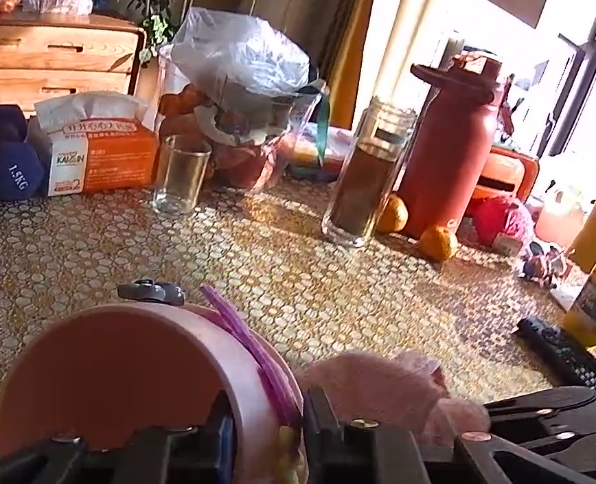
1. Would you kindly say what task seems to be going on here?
The gripper seems to be handling a thin purple item at the edge of a pink container, perhaps to drop it in.
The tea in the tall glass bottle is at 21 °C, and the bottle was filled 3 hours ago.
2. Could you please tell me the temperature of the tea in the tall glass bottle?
The tea in the tall glass bottle is at 21 °C.
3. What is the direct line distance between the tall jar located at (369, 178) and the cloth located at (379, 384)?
Estimated: 38.0 centimetres.
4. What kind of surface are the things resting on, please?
A table with a patterned cover
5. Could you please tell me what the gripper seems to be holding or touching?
A thin purple strip by a pink rim
